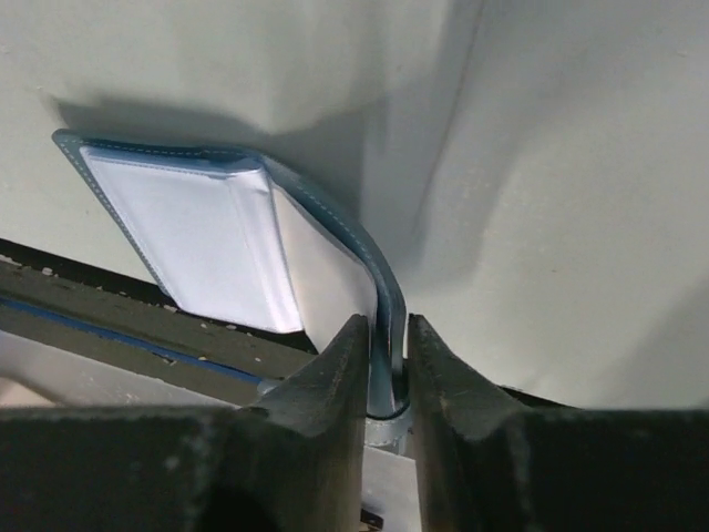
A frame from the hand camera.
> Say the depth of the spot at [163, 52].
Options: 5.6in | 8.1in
5.6in
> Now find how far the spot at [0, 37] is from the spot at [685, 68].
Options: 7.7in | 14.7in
7.7in
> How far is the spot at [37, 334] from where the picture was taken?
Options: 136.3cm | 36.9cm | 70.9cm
36.9cm
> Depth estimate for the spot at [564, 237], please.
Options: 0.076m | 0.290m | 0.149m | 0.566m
0.149m
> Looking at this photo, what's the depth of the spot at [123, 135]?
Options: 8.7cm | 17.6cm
17.6cm
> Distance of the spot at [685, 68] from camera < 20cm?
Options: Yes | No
Yes
